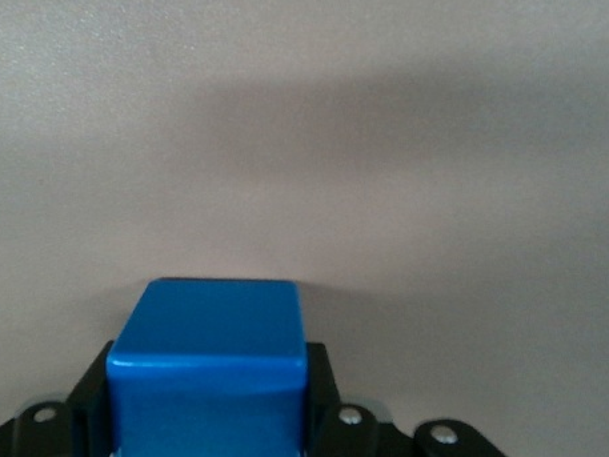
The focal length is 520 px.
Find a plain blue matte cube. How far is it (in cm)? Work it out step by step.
Pixel: (205, 360)
Endpoints: (111, 390), (304, 390)
Span in the image = 304 - 111 = 193 px
Actual span ≈ 4.7 cm
Distance = focal length * actual span / span in the image = 520 * 4.7 / 193 = 12.7 cm
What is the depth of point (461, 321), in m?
0.17
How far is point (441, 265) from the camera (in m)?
0.17
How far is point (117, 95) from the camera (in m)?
0.16
